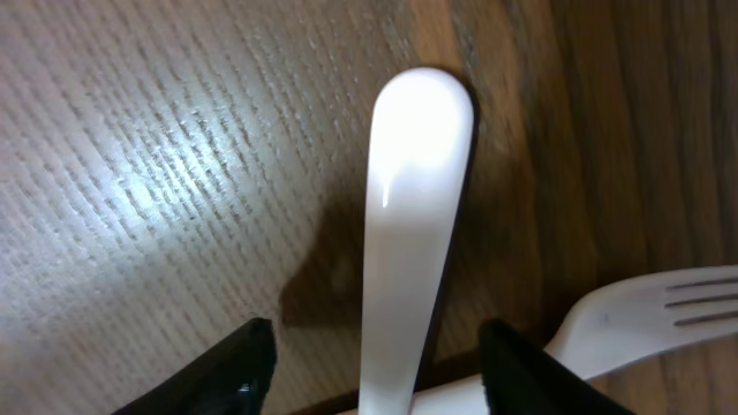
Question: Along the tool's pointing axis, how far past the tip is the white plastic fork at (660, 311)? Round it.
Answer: 1 centimetre

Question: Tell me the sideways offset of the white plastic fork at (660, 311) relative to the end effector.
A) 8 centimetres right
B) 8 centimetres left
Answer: A)

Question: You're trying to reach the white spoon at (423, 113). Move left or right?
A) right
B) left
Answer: A)

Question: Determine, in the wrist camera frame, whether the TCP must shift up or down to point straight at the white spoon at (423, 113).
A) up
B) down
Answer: A)

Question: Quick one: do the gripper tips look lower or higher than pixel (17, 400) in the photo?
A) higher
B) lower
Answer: A)

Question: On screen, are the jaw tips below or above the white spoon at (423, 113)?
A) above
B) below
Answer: B)

